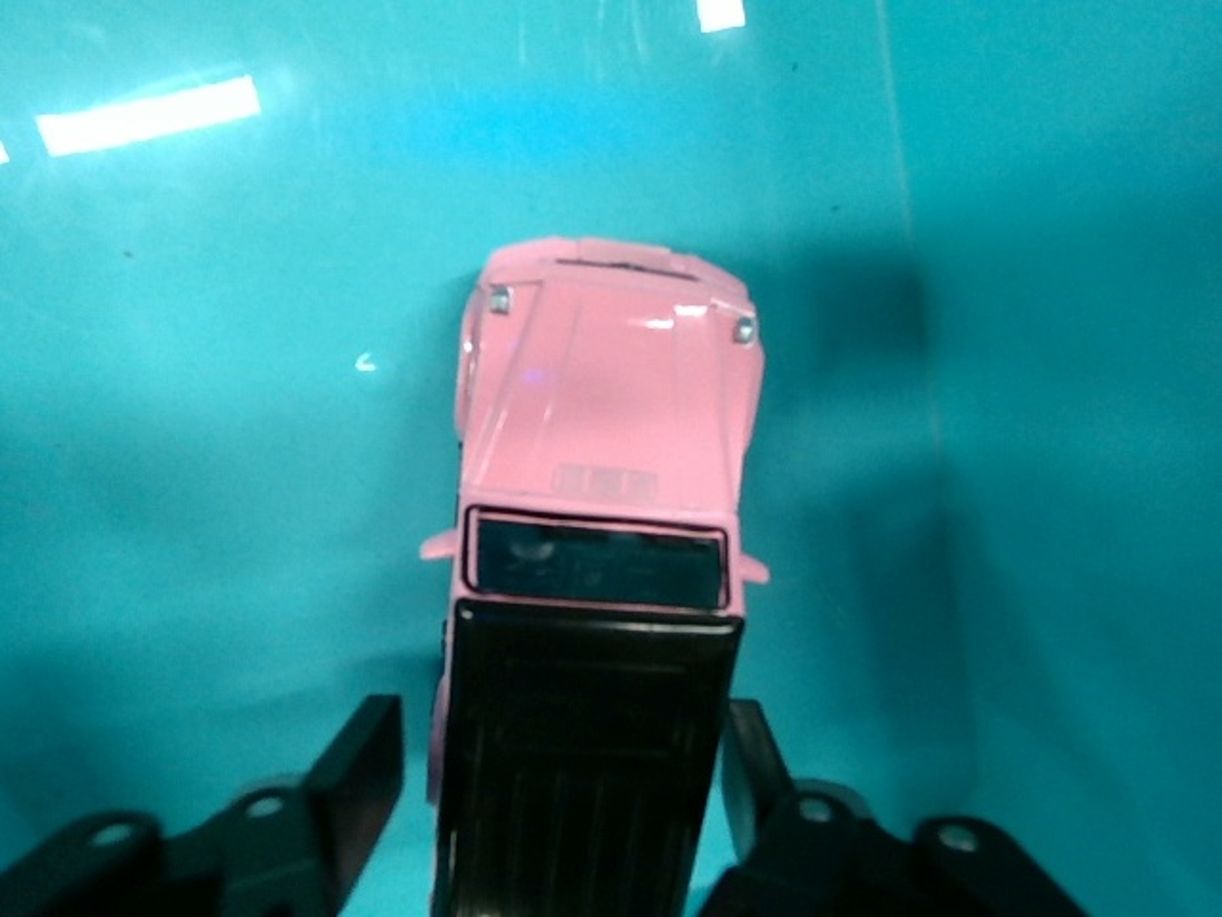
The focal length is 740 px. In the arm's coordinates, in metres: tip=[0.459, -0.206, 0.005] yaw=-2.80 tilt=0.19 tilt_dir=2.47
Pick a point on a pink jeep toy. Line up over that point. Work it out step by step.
Pink jeep toy: at (613, 358)
Going straight down, the gripper lands at: (566, 730)
Error right in the picture ≈ 0.009 m
Error up in the picture ≈ 0.086 m
Picture right, in the arm's axes = (cos(yaw), sin(yaw)) = (cos(-2.80), sin(-2.80)) = (-0.942, -0.335)
Picture up, in the arm's axes = (-sin(yaw), cos(yaw)) = (0.335, -0.942)
Move = error right × picture right + error up × picture up = 0.009 × (-0.942, -0.335) + 0.086 × (0.335, -0.942) = (0.020, -0.084) m
Goal = tip + move = (0.459, -0.206) + (0.020, -0.084) = (0.479, -0.290) m
Length of the move = √(0.020² + (-0.084)²) = 0.086 m
Lined up before moving (within 0.02 m)? 0.086 ≥ 0.02, so no
